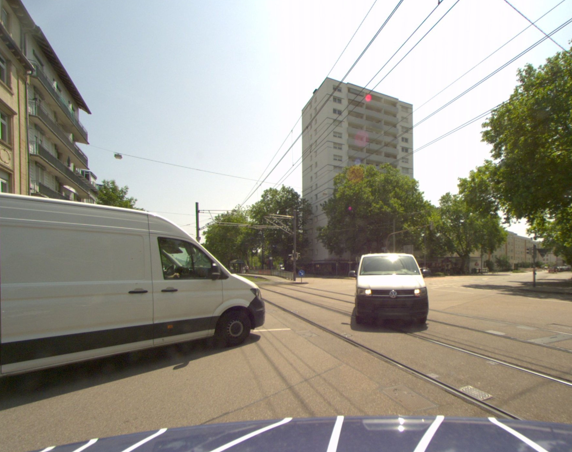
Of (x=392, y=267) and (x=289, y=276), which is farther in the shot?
(x=289, y=276)

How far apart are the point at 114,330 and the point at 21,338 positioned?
0.92m

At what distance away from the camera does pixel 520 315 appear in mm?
7964

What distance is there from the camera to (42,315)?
4.25m

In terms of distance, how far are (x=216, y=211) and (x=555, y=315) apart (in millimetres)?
27874

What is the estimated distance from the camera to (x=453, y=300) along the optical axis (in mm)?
12284

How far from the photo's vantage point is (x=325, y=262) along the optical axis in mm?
69576

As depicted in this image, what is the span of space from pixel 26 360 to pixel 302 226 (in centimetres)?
6924

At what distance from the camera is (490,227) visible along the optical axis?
176 ft

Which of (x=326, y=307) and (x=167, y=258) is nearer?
(x=167, y=258)

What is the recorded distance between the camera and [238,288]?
238 inches

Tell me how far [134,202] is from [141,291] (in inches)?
1818

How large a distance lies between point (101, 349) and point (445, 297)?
14125 mm

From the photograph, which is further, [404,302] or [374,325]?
[374,325]

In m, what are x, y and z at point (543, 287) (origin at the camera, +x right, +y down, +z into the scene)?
(18.47, 4.19, 17.70)

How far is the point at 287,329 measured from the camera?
7.73 metres

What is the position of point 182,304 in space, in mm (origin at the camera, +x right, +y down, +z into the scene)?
(-1693, 1360, 5309)

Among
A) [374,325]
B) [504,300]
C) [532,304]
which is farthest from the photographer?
[504,300]

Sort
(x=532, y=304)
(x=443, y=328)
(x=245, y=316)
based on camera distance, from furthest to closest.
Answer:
(x=532, y=304), (x=443, y=328), (x=245, y=316)

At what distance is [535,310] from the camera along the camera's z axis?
8805mm

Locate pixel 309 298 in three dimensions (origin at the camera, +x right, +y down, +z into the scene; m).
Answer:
(1.35, 3.72, 14.97)

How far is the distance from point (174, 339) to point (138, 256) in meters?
1.44

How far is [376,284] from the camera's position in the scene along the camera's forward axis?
24.2 ft
